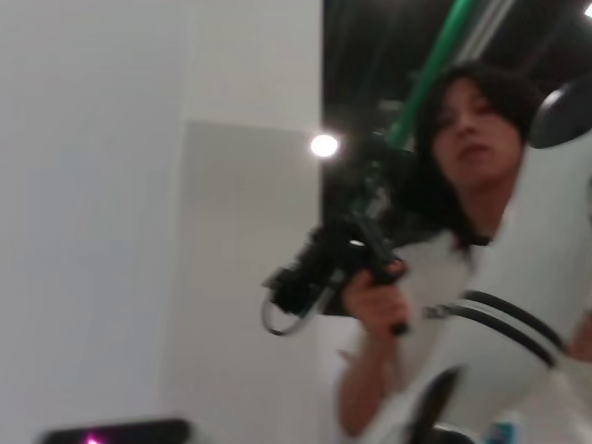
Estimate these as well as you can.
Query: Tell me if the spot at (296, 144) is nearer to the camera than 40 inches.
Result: no
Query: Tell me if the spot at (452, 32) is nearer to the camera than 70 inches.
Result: no
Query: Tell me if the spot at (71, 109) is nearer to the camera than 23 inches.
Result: no
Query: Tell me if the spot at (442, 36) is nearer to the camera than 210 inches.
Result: yes
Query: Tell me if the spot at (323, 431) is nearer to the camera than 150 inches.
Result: yes
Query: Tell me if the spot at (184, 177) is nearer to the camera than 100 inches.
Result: yes
